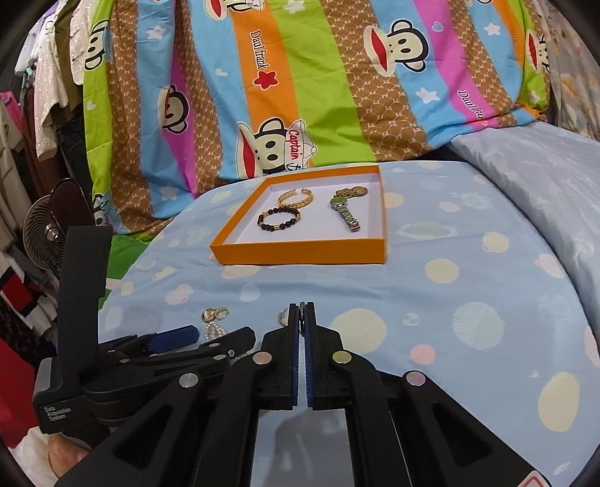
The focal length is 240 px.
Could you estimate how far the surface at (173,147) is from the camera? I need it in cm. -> 64.8 centimetres.
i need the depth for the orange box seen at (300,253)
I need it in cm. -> 24.9 centimetres.
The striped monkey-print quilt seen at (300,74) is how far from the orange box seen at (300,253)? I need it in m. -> 0.552 metres.
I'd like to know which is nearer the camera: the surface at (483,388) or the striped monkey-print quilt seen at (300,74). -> The surface at (483,388).
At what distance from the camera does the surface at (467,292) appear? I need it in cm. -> 16.9 centimetres.
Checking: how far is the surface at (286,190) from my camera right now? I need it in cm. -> 43.0 centimetres.
